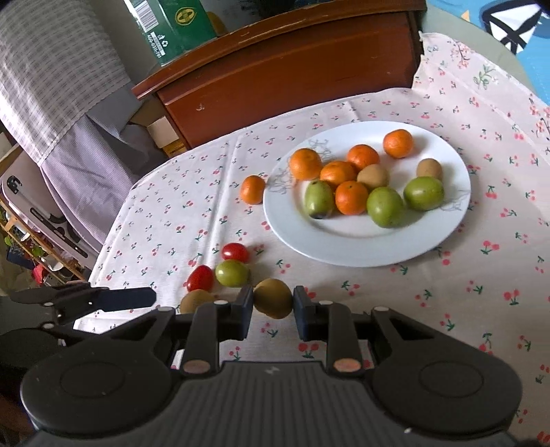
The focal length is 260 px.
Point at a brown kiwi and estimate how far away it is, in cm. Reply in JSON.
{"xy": [273, 298], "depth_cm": 13.4}
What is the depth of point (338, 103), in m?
0.351
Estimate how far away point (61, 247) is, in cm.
65.1
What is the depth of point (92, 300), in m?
0.165
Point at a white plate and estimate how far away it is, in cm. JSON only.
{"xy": [361, 247], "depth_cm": 18.2}
